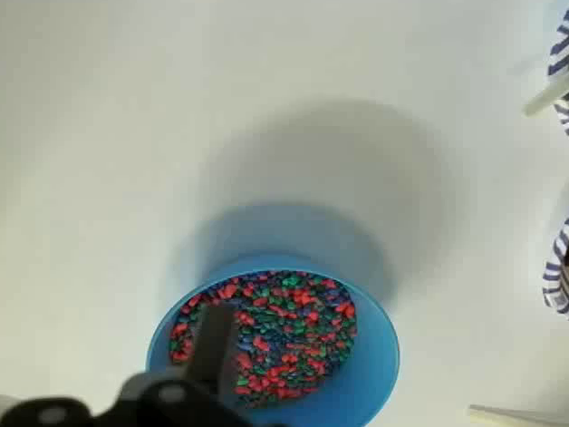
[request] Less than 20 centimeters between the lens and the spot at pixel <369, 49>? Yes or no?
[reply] No.
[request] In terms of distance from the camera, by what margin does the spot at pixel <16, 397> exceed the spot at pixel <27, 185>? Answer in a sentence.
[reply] The depth of the spot at pixel <16, 397> exceeds that of the spot at pixel <27, 185> by 8.5 centimeters.
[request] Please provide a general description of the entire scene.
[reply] A blue, round container filled with small red, green and dark blue pieces rests on a white surface and casts a shadow across it. Part of a dark gripper is visible at the lower left, reaching over the container. At the right edge, two striped objects and pale, slender objects are partly in view.
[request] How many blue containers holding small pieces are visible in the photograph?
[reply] One blue container
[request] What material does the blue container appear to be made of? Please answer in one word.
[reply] Plastic
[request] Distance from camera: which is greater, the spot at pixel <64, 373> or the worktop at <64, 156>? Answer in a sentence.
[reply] Out of the spot at pixel <64, 373> and the worktop at <64, 156>, the one further from the camera is the spot at pixel <64, 373>.
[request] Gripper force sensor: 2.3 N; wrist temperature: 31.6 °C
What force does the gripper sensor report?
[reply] 2.3 N
